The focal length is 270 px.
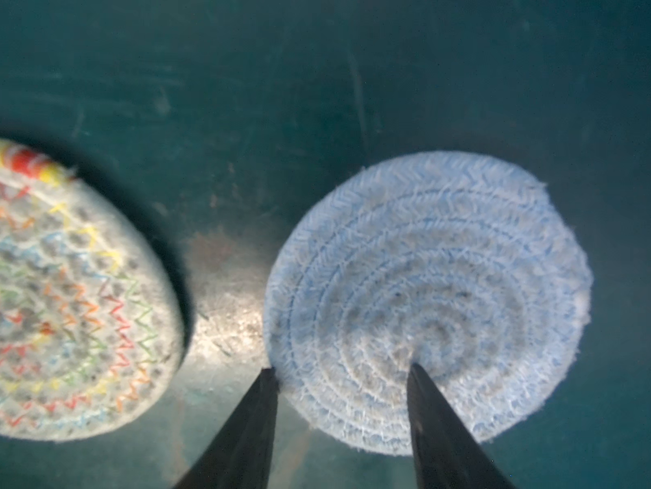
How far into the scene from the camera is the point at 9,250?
0.273 feet

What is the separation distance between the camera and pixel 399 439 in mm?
111

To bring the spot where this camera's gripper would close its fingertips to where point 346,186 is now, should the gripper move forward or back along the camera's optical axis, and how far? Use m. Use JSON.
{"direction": "back", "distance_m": 0.022}

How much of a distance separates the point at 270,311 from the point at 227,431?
31 mm

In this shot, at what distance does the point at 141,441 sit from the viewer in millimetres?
124

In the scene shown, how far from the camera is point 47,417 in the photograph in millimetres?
109

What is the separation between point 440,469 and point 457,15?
0.104m

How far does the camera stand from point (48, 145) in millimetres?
77

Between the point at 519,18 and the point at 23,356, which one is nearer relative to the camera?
the point at 519,18

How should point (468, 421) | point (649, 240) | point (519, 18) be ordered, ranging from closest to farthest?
point (519, 18), point (649, 240), point (468, 421)

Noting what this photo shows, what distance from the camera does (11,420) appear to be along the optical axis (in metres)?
0.109

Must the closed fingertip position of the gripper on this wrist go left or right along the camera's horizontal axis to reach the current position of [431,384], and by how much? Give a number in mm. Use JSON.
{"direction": "right", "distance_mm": 29}

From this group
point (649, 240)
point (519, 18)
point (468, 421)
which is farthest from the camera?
point (468, 421)

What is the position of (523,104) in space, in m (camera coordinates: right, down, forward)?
(0.053, -0.035, 0.069)

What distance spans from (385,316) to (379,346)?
11 millimetres

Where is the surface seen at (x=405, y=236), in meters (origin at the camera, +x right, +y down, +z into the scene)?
(0.023, -0.002, 0.078)

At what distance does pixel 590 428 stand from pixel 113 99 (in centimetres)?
20.4

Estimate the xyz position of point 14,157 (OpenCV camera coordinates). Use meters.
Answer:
(-0.080, -0.021, 0.073)

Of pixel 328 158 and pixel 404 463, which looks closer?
pixel 328 158

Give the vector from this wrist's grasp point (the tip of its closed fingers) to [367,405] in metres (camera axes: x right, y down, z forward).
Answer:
(0.013, 0.011, 0.008)

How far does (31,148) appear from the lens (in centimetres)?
7.7

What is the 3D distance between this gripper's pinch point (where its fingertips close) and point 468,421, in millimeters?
56

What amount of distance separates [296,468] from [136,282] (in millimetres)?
103

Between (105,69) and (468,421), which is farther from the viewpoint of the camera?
(468,421)

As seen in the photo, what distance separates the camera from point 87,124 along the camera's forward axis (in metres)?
0.075

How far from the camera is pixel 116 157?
0.078 meters

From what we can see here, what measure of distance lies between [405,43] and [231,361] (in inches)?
4.33
